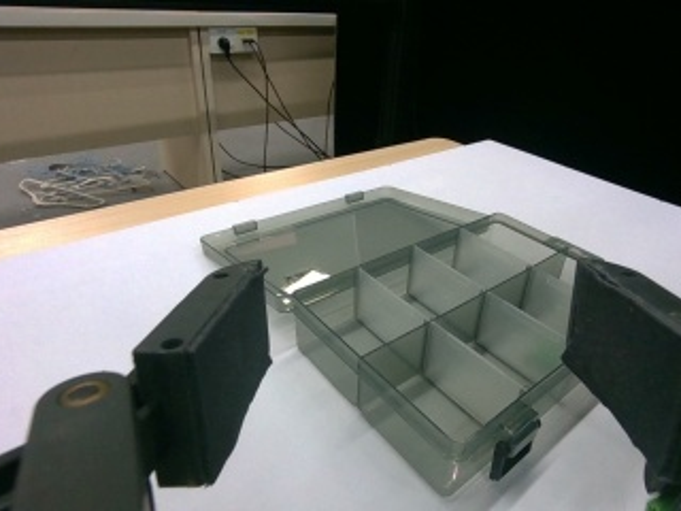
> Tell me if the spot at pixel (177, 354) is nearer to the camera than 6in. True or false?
True
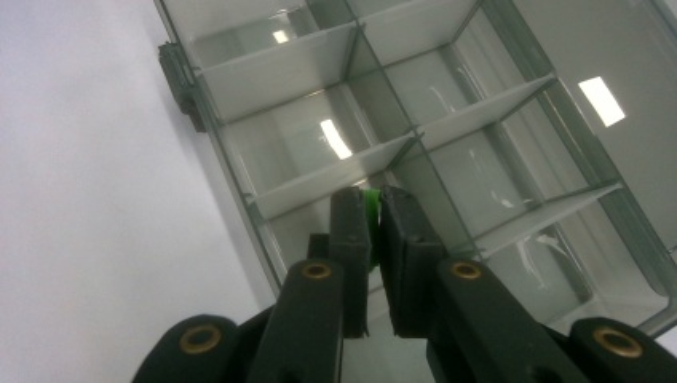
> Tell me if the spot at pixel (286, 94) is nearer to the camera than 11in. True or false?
True
